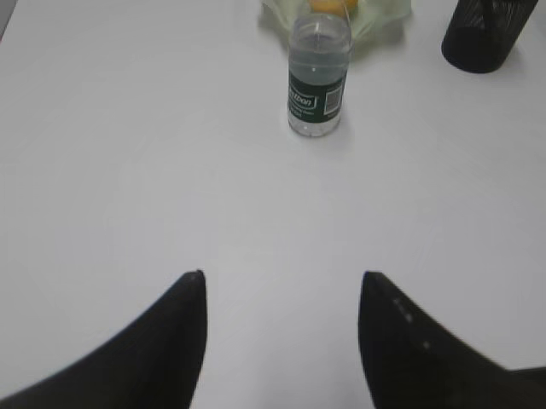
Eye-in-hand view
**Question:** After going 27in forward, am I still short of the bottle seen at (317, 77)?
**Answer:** no

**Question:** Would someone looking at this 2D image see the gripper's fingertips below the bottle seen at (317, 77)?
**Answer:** yes

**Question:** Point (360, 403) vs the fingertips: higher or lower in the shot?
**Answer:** lower

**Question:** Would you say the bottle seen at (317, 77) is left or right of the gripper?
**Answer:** right

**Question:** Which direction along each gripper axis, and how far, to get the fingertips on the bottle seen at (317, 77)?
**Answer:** right 1.4in / up 1.3in / forward 11.8in

